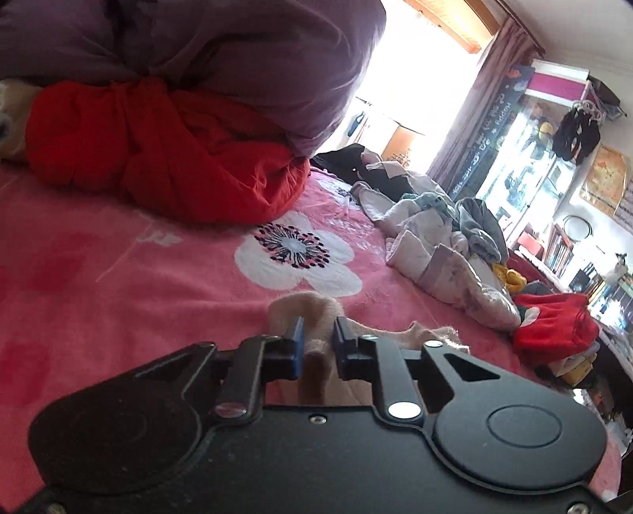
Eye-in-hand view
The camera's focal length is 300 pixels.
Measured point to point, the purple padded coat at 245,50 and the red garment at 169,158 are 0.16 m apart.
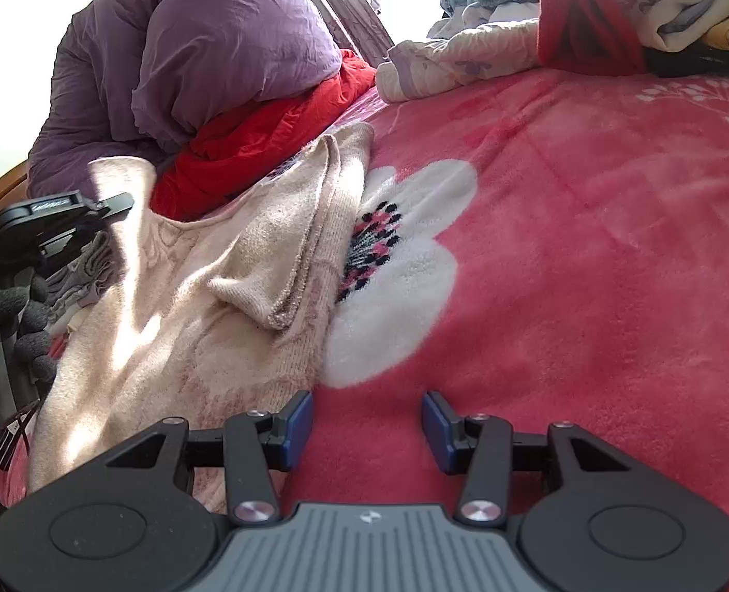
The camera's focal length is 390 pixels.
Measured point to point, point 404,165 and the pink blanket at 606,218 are 0.19 m apart.
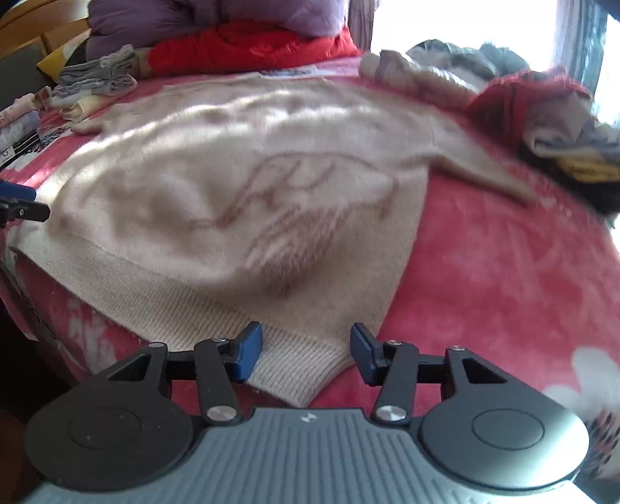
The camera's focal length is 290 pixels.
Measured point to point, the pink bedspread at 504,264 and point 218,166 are 0.27 m apart.
